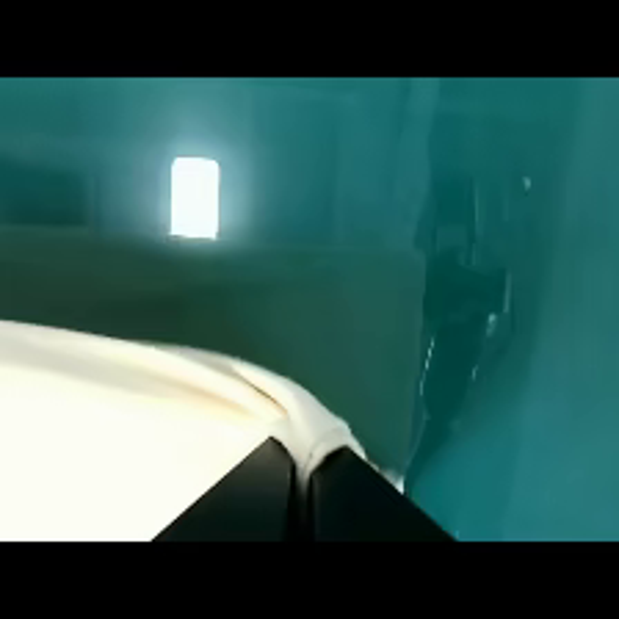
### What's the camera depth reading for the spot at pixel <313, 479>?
13.3cm

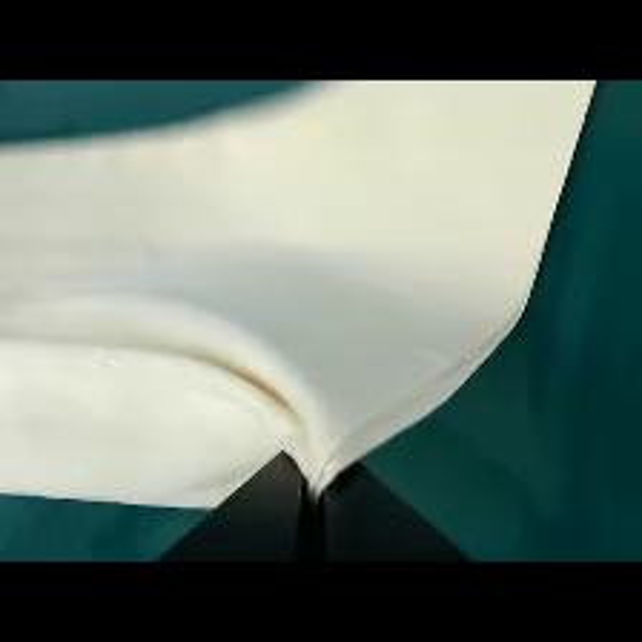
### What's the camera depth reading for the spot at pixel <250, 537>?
11.1cm

